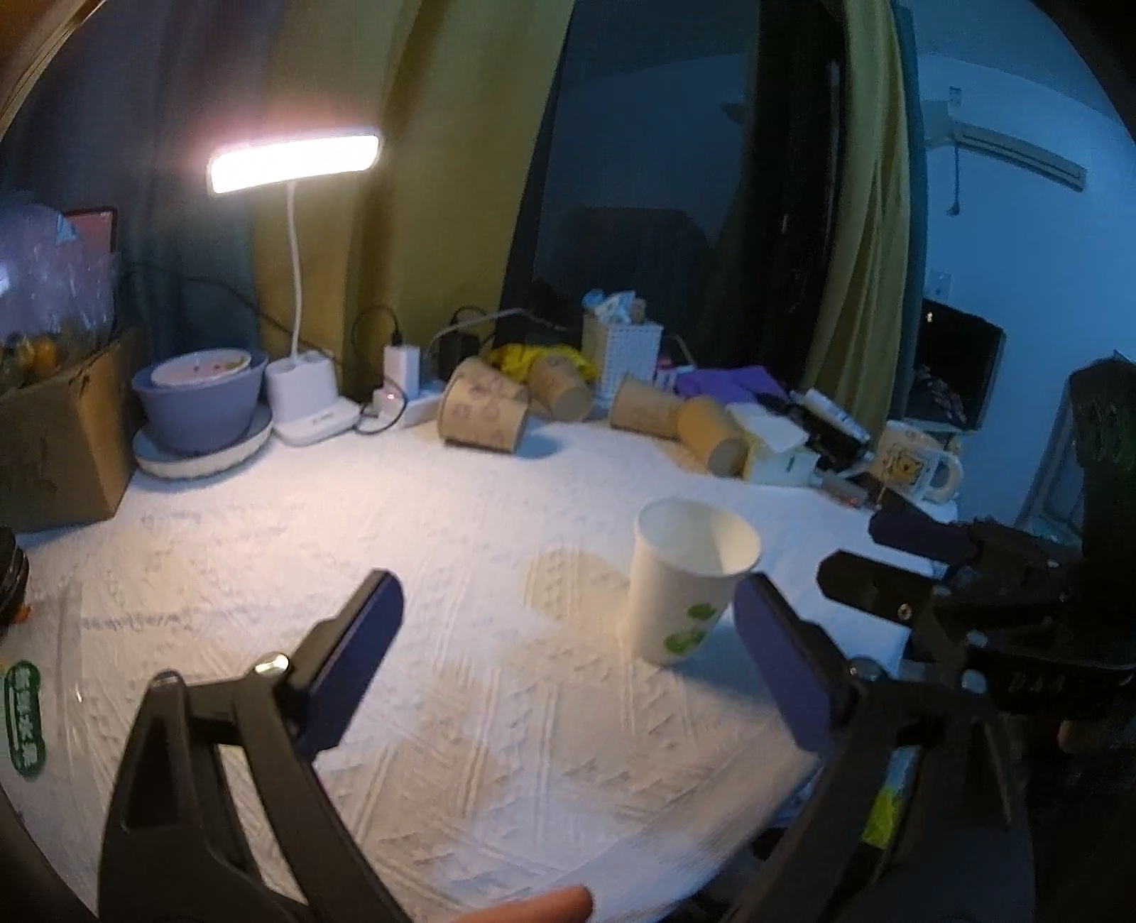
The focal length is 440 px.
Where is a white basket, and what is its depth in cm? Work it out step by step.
Pixel: (621, 351)
Edges: (586, 357), (655, 365)
Span in the image = √((655 - 586)² + (365 - 357)²) = 69 px
Physical span ≈ 10.8 cm
Depth = focal length × physical span / span in the image = 440 × 10.8 / 69 = 68.9 cm
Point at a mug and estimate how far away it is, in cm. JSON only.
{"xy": [909, 459], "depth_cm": 43.5}
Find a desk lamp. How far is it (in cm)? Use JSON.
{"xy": [309, 412], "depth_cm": 44.1}
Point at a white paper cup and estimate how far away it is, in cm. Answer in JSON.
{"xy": [696, 549], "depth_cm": 25.9}
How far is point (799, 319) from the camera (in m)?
1.058
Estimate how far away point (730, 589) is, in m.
0.205
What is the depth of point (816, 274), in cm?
98.5
